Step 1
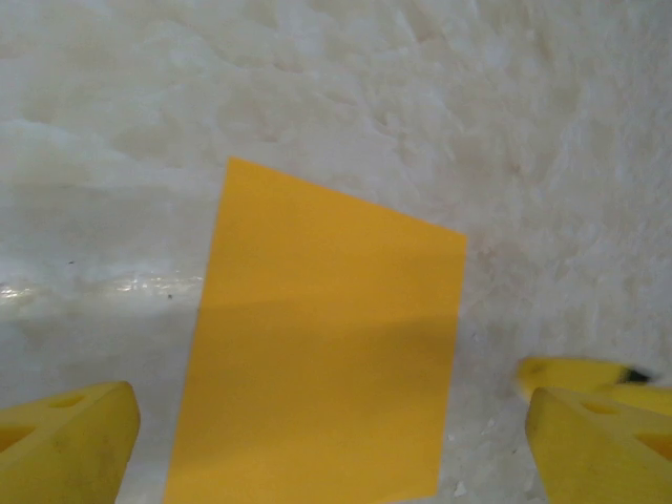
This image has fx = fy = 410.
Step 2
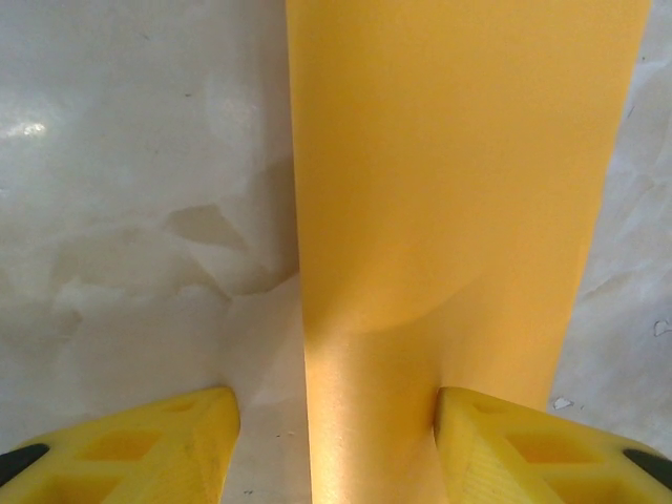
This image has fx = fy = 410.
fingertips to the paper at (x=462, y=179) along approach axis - 1.7 centimeters.
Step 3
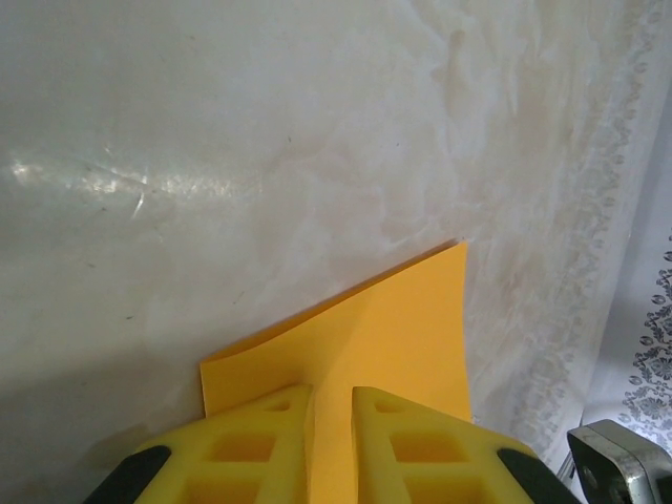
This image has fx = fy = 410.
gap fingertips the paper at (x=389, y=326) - 3.0 centimeters.
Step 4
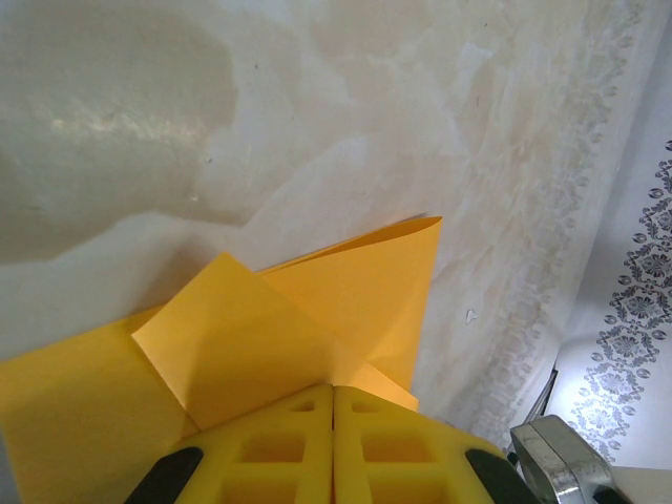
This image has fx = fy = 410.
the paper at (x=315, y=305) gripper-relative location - 0.4 centimeters to the left, 2.6 centimeters up, 0.1 centimeters forward.
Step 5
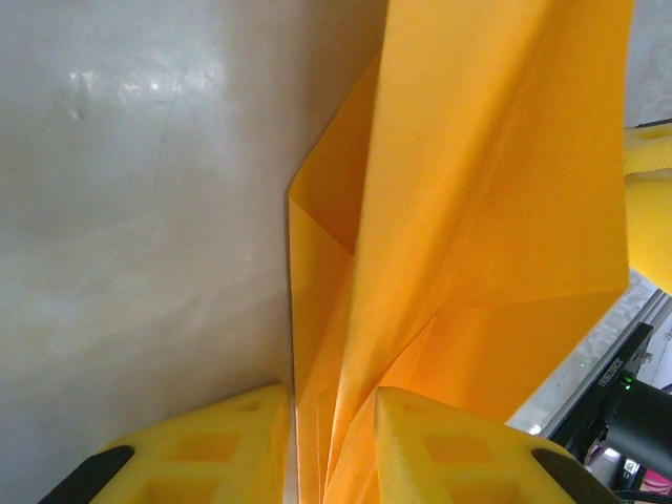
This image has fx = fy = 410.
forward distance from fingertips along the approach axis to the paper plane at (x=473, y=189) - 2.0 centimeters.
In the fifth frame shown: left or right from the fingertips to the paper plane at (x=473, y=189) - Right.
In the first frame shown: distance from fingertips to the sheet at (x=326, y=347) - 16.2 centimeters.
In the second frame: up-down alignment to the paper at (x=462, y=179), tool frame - 4.8 centimeters up.
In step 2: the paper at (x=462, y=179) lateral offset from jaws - 2.7 centimeters to the right.
